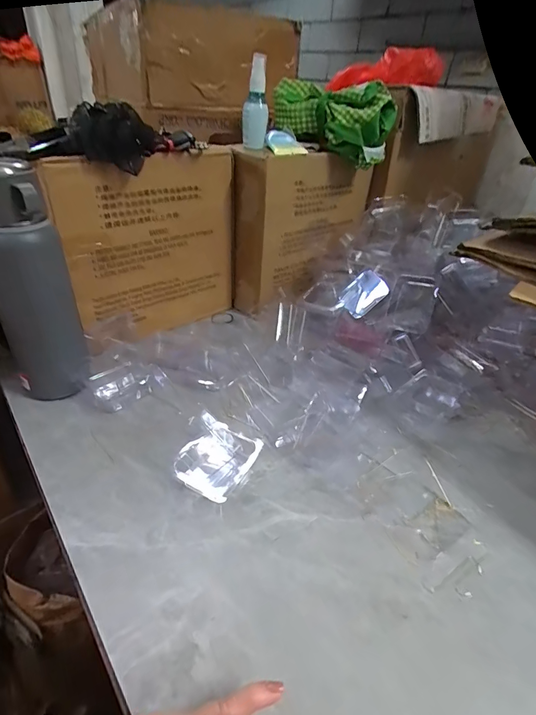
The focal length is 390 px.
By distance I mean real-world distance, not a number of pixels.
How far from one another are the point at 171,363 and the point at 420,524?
0.385 metres

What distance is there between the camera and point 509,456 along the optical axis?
48.1 cm

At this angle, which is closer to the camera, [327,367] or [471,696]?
[471,696]

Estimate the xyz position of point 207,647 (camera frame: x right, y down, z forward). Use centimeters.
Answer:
(-4.6, 21.9, 29.2)

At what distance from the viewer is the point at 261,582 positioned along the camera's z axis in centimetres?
33.4

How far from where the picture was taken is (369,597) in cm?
33.0

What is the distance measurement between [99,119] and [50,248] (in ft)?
0.527

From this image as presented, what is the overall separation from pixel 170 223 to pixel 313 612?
1.761 feet

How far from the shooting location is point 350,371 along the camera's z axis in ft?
1.814

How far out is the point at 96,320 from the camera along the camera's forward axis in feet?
1.911

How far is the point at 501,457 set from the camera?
476mm

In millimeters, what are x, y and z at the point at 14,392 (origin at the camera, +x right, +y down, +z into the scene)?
(-335, 47, 512)

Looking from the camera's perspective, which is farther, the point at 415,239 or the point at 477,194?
the point at 477,194

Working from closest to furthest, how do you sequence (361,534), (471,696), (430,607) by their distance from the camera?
(471,696), (430,607), (361,534)

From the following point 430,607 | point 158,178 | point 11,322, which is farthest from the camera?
point 158,178

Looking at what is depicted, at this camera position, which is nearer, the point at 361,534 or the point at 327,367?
the point at 361,534

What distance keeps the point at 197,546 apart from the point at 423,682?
0.672 feet

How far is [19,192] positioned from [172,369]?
0.910 ft

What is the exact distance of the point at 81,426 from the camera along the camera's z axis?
1.575 feet

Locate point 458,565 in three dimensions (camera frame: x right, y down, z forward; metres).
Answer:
(0.177, 0.193, 0.359)

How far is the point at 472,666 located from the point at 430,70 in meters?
0.875

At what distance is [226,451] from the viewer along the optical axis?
44.1 centimetres

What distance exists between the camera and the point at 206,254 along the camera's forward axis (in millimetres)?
653
